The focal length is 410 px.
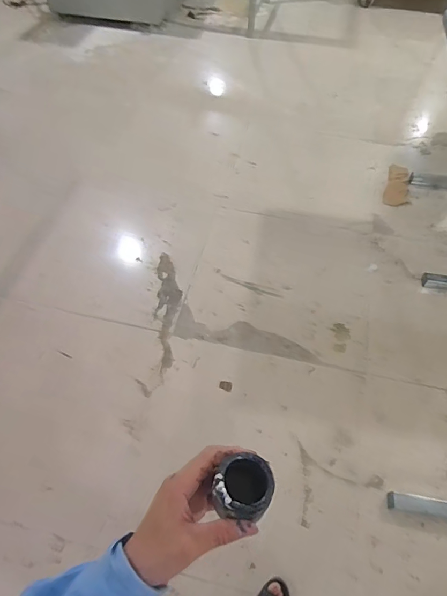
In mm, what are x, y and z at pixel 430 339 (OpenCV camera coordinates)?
(930, 186, 1843)

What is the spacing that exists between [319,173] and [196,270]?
918 millimetres

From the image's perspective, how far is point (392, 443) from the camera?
4.951 feet

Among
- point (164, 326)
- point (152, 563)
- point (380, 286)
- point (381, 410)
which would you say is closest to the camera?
point (152, 563)

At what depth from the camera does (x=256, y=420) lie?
1557 mm

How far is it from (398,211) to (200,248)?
108.1 centimetres

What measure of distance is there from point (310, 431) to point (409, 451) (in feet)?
1.17

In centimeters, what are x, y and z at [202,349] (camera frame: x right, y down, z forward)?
(-8.8, 21.3, 170.6)

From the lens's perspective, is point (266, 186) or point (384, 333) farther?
point (266, 186)

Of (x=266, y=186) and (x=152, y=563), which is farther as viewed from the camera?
(x=266, y=186)

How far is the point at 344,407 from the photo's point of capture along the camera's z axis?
5.223ft

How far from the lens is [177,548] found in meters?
0.37

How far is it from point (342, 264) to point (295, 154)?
78.5cm

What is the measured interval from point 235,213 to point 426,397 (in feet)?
4.08

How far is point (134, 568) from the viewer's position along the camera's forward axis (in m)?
0.36

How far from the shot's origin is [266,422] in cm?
155.1

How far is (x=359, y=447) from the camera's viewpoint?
1.49 metres

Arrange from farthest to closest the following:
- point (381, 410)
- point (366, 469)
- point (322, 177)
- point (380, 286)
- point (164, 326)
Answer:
point (322, 177) → point (380, 286) → point (164, 326) → point (381, 410) → point (366, 469)

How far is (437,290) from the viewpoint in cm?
188.3

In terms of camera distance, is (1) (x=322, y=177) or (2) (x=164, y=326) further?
(1) (x=322, y=177)

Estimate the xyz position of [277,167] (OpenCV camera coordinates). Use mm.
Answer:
(311, -746, 2348)

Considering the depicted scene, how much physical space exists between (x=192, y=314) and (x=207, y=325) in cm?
8.4

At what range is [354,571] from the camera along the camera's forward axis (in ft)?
4.20
